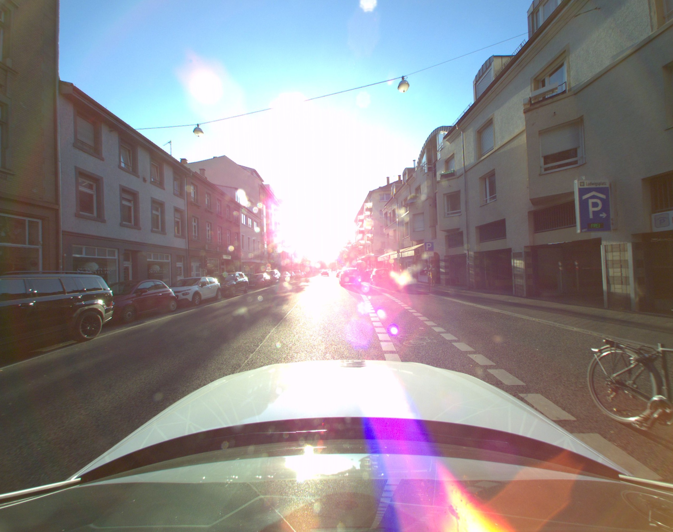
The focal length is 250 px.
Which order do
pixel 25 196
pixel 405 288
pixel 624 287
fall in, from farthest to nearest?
1. pixel 405 288
2. pixel 25 196
3. pixel 624 287

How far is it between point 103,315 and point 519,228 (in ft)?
51.8

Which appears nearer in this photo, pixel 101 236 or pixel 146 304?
pixel 146 304

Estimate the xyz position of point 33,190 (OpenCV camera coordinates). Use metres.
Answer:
(-11.77, -2.80, 9.64)

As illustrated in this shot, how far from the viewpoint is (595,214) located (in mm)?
7794

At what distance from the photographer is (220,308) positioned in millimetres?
11429

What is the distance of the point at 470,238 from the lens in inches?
618

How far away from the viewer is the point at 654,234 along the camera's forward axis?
7.52 m

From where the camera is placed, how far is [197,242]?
21.4 metres

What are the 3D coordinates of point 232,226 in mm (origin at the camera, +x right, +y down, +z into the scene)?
(-12711, -4350, 29387)

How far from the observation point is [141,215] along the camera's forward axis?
15165 mm

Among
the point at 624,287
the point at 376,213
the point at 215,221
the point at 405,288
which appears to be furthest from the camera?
the point at 376,213

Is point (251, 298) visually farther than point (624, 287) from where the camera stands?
Yes

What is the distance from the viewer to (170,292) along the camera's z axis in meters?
11.1

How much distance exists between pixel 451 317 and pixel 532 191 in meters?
6.34

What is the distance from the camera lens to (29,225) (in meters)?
9.64

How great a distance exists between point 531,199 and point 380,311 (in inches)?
296

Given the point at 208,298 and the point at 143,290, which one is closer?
the point at 143,290

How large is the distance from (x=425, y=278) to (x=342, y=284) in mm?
8044

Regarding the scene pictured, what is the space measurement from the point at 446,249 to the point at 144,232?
804 inches

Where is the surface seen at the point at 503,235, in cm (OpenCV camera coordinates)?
(845, -151, 1312)

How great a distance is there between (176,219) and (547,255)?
2579cm

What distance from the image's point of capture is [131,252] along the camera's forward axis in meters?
14.9
